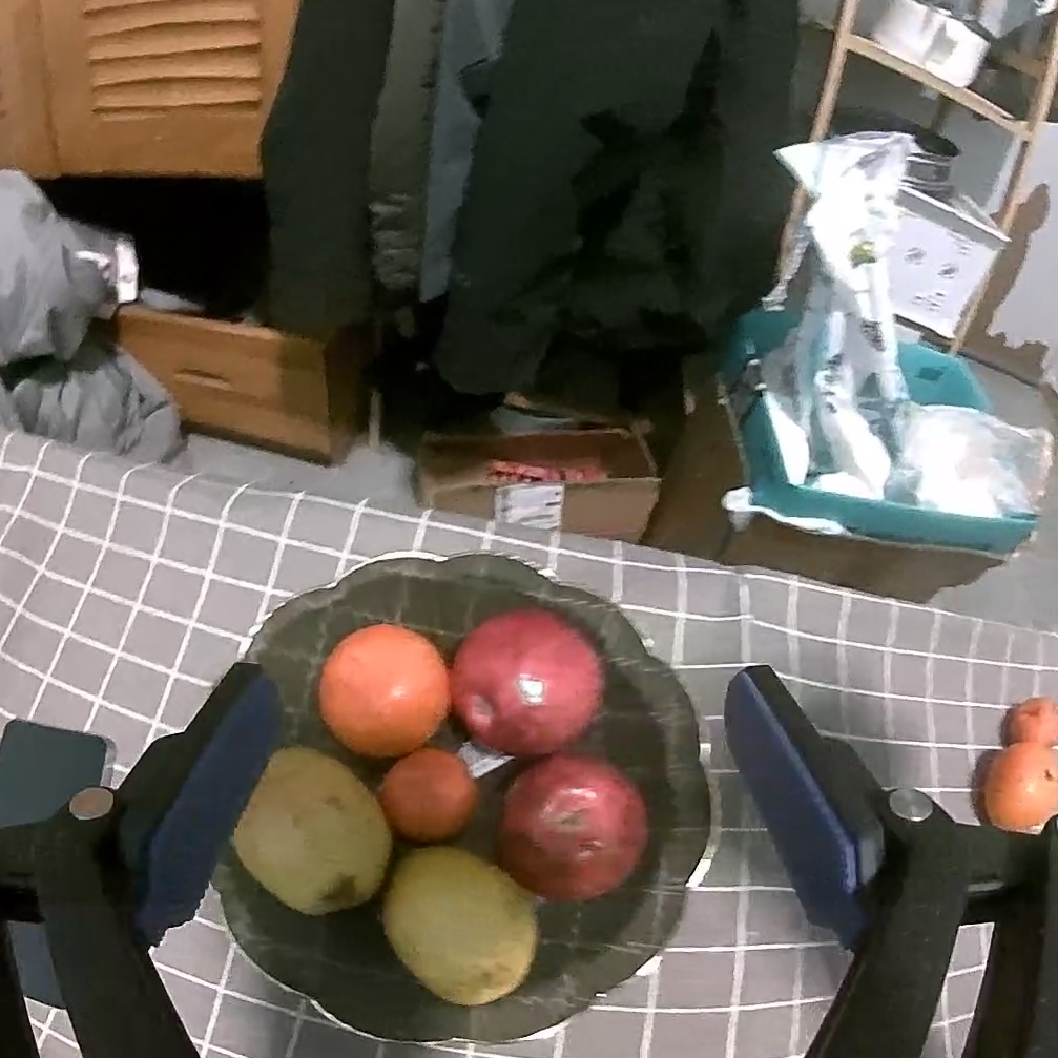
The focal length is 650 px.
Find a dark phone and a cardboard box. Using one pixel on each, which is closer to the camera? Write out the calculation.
Dark phone: pixel (44, 765), depth: about 26.7 cm
Cardboard box: pixel (453, 465), depth: about 81.2 cm
Depths: 26.7 < 81.2
Closer: dark phone
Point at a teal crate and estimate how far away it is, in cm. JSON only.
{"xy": [937, 380], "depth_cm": 68.4}
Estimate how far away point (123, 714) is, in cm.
30.6
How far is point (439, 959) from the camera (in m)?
0.206
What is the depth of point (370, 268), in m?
0.559
